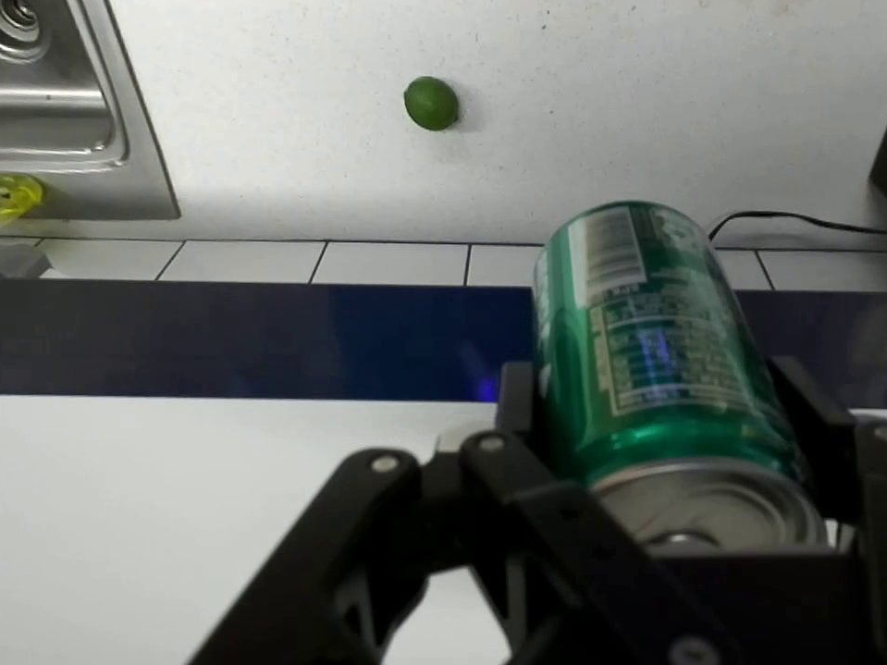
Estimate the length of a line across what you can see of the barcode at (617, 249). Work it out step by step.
Physical size ≈ 1.4 cm
Opposite edges: (584, 258), (638, 245)
Size in pixels = sqrt((638 - 584)^2 + (258 - 245)^2) = 56 px
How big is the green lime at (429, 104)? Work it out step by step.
Physical size ≈ 6.2 cm
Opposite edges: (405, 104), (458, 104)
Size in pixels = 458 - 405 = 53 px
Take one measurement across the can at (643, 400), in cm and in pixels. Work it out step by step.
Physical size ≈ 4.9 cm
Opposite edges: (551, 438), (758, 354)
Size in pixels = sqrt((758 - 551)^2 + (438 - 354)^2) = 223 px
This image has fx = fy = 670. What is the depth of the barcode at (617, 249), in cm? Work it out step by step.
Depth = focal length * physical size / size in pixels = 670 * 1.4 / 56 = 16.7 cm
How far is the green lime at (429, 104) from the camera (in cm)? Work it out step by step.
Depth = focal length * physical size / size in pixels = 670 * 6.2 / 53 = 78.4 cm
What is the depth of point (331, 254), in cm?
93.2
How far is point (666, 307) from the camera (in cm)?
14.9
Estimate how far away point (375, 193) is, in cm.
91.1
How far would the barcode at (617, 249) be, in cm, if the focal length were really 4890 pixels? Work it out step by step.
Depth = focal length * physical size / size in pixels = 4890 * 1.4 / 56 = 122.2 cm
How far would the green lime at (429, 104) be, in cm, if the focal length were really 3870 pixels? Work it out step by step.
Depth = focal length * physical size / size in pixels = 3870 * 6.2 / 53 = 452.7 cm
